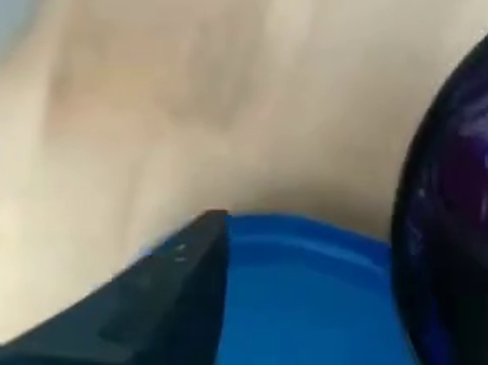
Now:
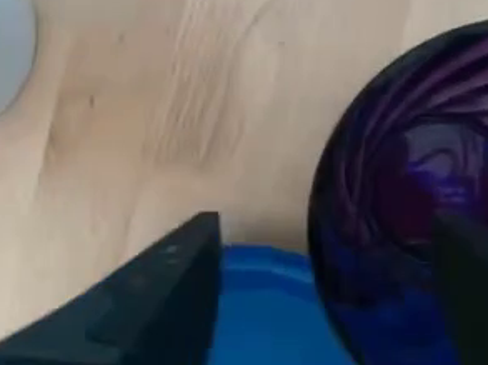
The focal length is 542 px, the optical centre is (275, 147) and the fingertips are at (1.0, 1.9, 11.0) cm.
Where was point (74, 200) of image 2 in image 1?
[80, 157]
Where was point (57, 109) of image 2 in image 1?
[62, 54]
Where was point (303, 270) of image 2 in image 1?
[338, 244]
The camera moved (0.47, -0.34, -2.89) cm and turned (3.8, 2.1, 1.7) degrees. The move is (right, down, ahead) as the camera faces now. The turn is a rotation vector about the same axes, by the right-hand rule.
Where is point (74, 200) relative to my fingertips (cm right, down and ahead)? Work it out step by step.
In image 1: (80, 157)
Lens distortion: small
With the camera's turn undone = (80, 157) rotated by (-3.8, -2.1, -1.7) degrees = (57, 200)
Parallax in x = 57 - 74 = -17 px
Pixels from centre = 57 - 275 = -218 px
Depth = (focal length * move right - pixels from centre * move ahead) / parallax = (542 * 0.47 - (-218) * (-2.89)) / (-17) = (254.74 - 630.02) / (-17) = -375.28 / (-17) = 22.1 cm
Right of the camera = (x - centre x) * depth / focal length = (74 - 275) * 22.1 / 542 = -8.2 cm
Down from the camera = (y - centre y) * depth / focal length = (200 - 147) * 22.1 / 542 = 2.2 cm
Offset = (right, down, depth) - fingertips = (-8.2, 2.2, 22.1) - (1.0, 1.9, 11.0) = (-9.2, 0.3, 11.1) cm
Between the fingers? no
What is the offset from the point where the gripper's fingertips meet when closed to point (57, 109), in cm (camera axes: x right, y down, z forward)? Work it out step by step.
In image 1: (62, 54)
Lens distortion: small
With the camera's turn undone = (62, 54) rotated by (-3.8, -2.1, -1.7) degrees = (39, 96)
Parallax in x = 39 - 57 = -18 px
Pixels from centre = 39 - 275 = -236 px
Depth = (focal length * move right - pixels from centre * move ahead) / parallax = (542 * 0.47 - (-236) * (-2.89)) / (-18) = (254.74 - 682.04) / (-18) = -427.3 / (-18) = 23.7 cm
Right of the camera = (x - centre x) * depth / focal length = (57 - 275) * 23.7 / 542 = -9.5 cm
Down from the camera = (y - centre y) * depth / focal length = (109 - 147) * 23.7 / 542 = -1.7 cm
Offset = (right, down, depth) - fingertips = (-9.5, -1.7, 23.7) - (1.0, 1.9, 11.0) = (-10.5, -3.6, 12.7) cm
Between the fingers? no
